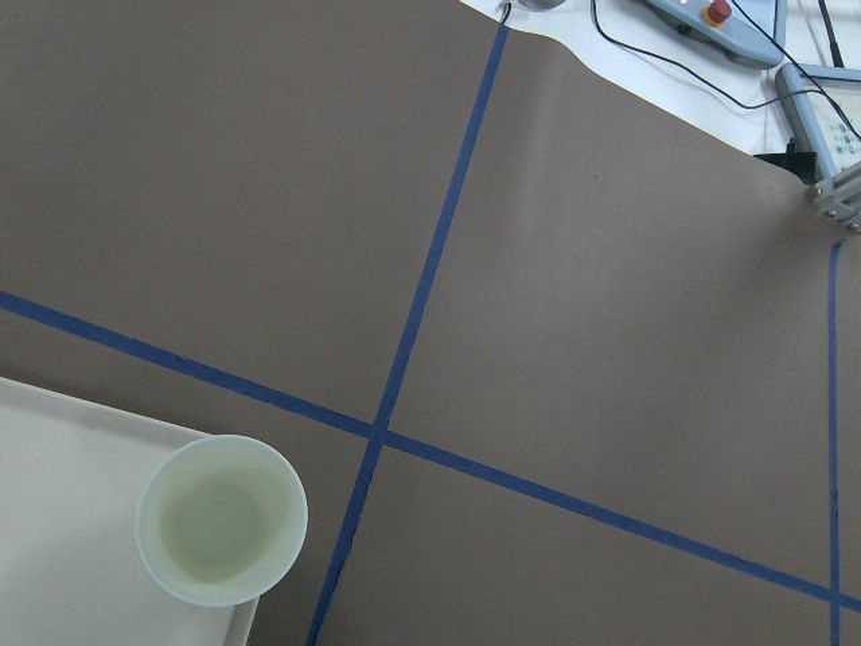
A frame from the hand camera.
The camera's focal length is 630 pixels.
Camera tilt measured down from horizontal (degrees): 63
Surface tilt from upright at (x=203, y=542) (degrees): 88
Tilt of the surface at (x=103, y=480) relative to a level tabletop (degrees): 1
